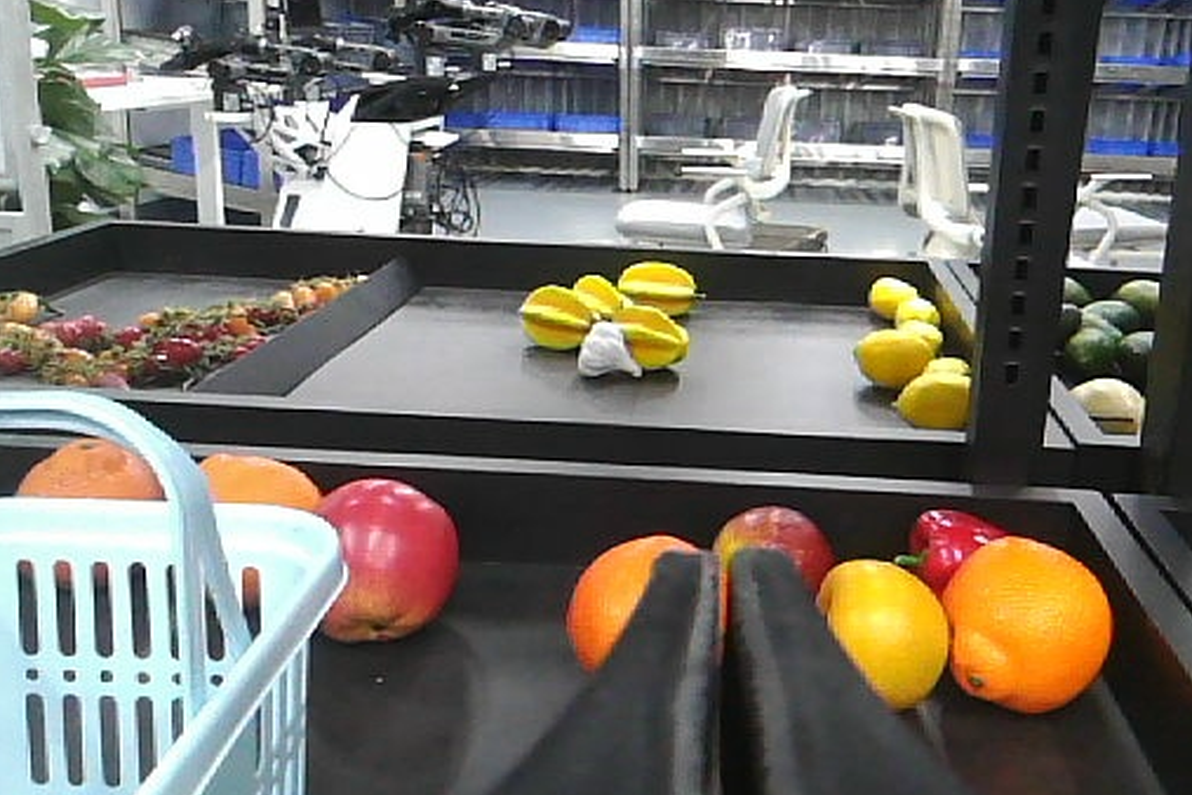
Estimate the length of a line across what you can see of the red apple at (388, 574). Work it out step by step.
Actual span ~ 9.3 cm
Endpoints: (387, 480), (390, 638)
Span in the image = sqrt((390 - 387)**2 + (638 - 480)**2) = 158 px
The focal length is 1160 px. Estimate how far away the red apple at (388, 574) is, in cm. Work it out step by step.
Depth = focal length * actual span / span in the image = 1160 * 9.3 / 158 = 68.3 cm
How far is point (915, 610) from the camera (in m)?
0.648
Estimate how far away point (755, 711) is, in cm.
8.8
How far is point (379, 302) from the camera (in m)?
1.463
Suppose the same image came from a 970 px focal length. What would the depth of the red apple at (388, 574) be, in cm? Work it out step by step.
Depth = focal length * actual span / span in the image = 970 * 9.3 / 158 = 57.1 cm
